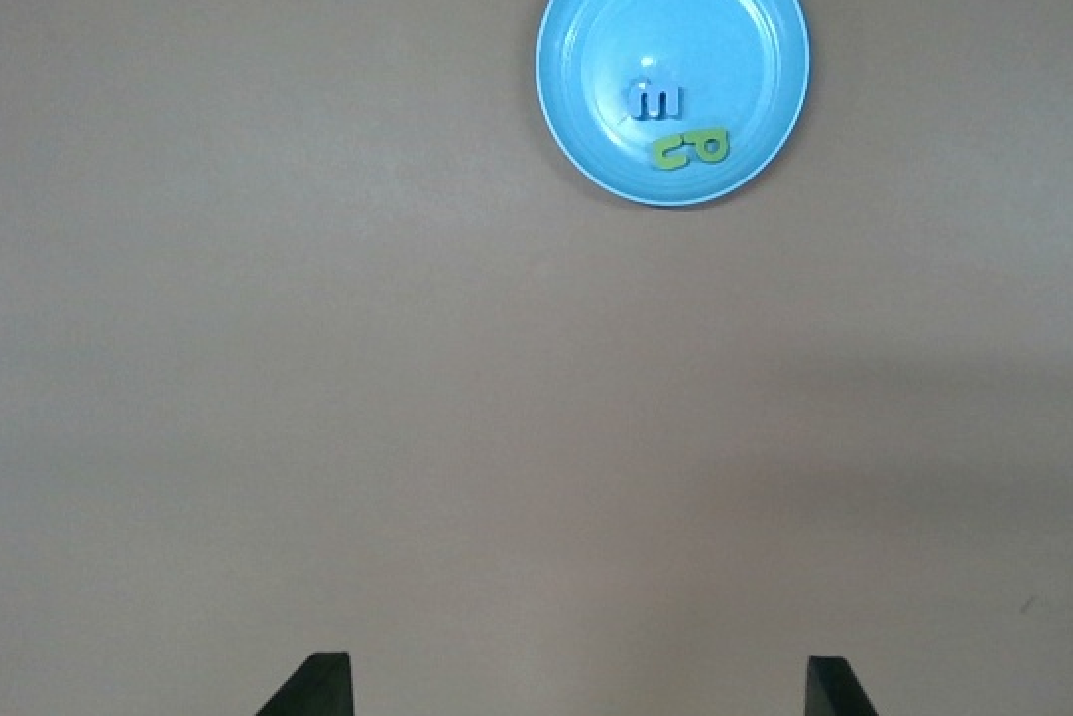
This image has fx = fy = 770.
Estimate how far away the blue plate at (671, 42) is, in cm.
56.3
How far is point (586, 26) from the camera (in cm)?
56.8
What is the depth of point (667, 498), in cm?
64.7
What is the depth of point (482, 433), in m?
0.64
